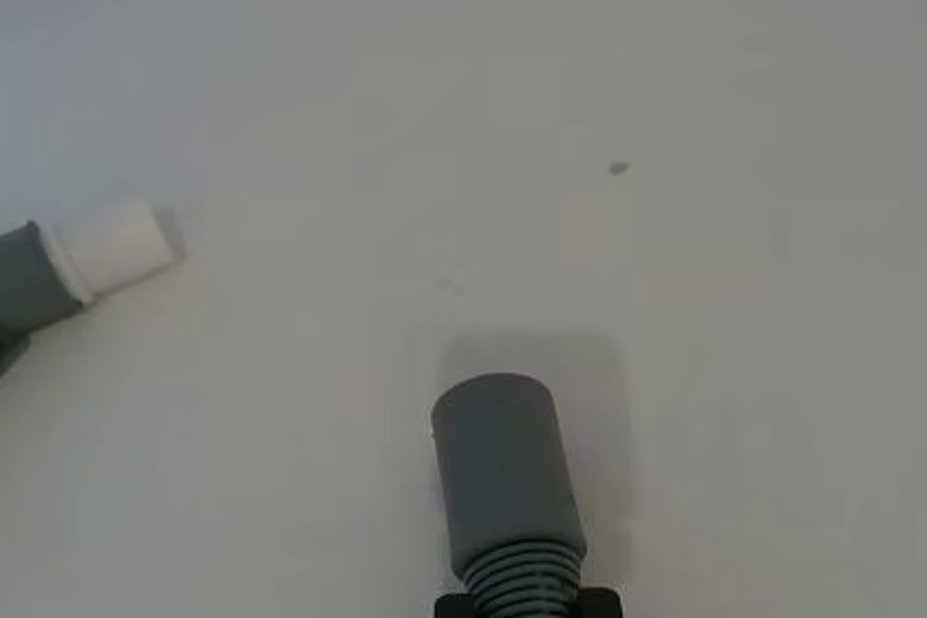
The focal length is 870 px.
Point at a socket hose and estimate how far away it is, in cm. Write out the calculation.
Pixel: (513, 513)
Edge pixels: (468, 593), (579, 579)
Apparent span = sqrt((579 - 468)^2 + (593 - 579)^2) = 112 px
Actual span: about 2.2 cm
Distance from the camera = focal length * actual span / apparent span = 870 * 2.2 / 112 = 17.1 cm
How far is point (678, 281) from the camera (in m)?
0.228
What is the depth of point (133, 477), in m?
0.220
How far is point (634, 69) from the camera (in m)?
0.257
